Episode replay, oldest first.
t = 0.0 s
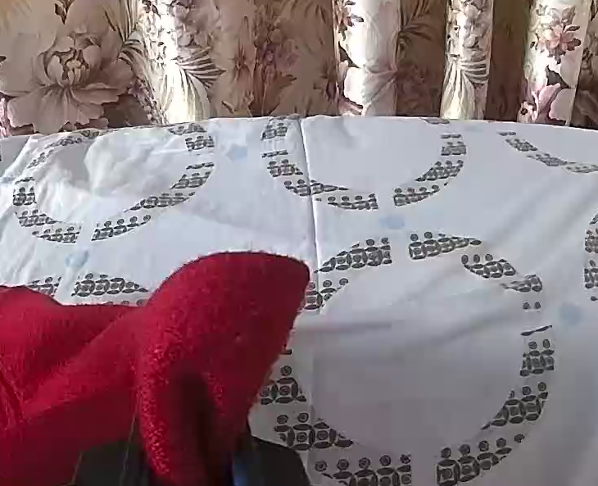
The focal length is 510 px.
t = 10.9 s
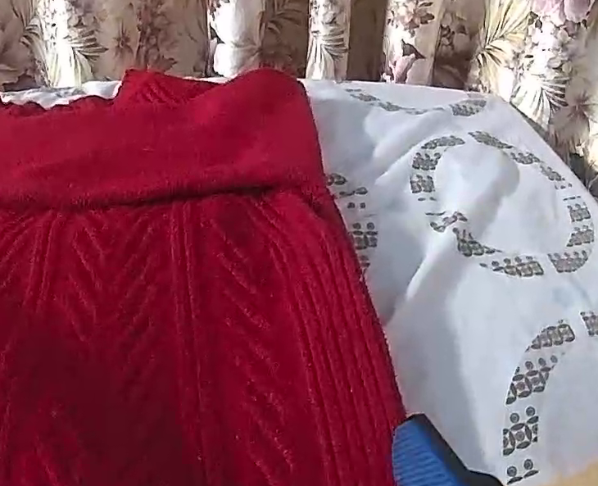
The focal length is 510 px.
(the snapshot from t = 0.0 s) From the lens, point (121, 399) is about 15.6 centimetres away.
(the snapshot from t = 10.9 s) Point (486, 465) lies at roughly 20.0 centimetres from the camera.
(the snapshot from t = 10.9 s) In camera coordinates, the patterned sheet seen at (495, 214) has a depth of 34.3 centimetres.
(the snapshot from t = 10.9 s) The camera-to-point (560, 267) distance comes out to 30.9 centimetres.
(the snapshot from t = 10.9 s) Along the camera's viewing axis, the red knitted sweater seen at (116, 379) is 20.0 centimetres out.
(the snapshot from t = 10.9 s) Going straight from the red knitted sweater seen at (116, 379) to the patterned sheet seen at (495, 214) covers 27.3 centimetres.
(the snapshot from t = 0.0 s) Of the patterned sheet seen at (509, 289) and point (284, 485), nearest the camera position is point (284, 485).
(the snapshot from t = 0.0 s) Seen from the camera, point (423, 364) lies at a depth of 24.5 centimetres.
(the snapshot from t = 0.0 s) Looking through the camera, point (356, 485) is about 19.9 centimetres away.
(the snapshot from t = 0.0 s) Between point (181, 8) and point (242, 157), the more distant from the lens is point (181, 8).
